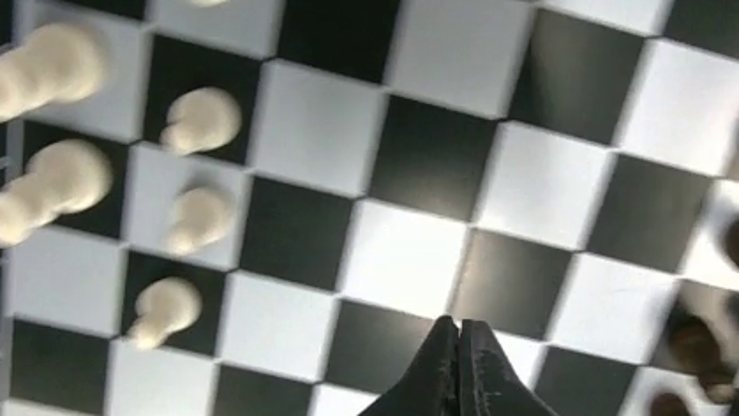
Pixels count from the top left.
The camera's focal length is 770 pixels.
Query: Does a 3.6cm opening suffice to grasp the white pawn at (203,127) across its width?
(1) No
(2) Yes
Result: (2) Yes
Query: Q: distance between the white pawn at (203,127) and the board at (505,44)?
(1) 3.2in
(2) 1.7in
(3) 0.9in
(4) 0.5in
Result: (1) 3.2in
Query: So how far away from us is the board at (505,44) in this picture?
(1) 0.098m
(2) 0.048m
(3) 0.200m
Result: (3) 0.200m
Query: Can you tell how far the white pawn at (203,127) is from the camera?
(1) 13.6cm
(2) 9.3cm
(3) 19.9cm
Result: (3) 19.9cm
